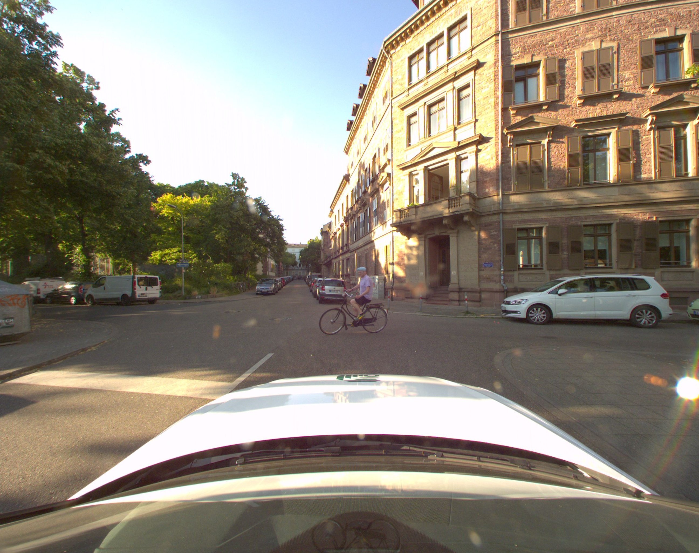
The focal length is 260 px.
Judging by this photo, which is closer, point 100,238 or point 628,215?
point 628,215

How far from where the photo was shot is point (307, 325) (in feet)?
26.4

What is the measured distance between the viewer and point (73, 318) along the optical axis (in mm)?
11251

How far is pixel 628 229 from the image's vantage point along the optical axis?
11.3m

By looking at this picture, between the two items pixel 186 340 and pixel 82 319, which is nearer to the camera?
pixel 186 340

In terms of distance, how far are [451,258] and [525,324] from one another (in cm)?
615

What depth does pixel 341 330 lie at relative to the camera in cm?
697

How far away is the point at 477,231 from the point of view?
524 inches

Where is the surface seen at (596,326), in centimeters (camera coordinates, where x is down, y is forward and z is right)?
(157, 804, 745)

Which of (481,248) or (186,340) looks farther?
(481,248)

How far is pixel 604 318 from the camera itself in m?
8.34

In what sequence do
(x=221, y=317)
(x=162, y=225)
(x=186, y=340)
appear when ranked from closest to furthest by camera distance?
(x=186, y=340)
(x=221, y=317)
(x=162, y=225)

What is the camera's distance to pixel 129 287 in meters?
16.5

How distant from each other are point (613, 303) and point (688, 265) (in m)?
6.69

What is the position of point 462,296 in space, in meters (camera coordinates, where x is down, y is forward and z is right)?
(1.14, 13.79, 5.68)

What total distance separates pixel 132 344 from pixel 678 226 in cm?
2068

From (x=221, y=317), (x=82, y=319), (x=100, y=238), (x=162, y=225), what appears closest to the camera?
(x=221, y=317)

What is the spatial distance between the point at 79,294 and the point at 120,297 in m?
4.17

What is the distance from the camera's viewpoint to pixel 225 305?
588 inches

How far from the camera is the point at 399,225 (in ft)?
50.8

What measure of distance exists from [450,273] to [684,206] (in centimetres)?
954

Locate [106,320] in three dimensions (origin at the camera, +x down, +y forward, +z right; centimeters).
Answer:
(181, 1053, -998)

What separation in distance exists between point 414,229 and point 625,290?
29.3 feet
